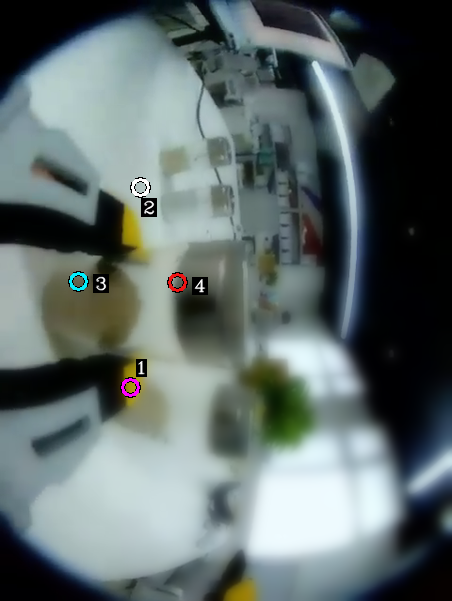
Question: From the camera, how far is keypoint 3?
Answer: ~7.8 cm

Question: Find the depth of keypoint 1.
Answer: ~8.7 cm

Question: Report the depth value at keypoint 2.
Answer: ~17.3 cm

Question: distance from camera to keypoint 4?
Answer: ~6.5 cm

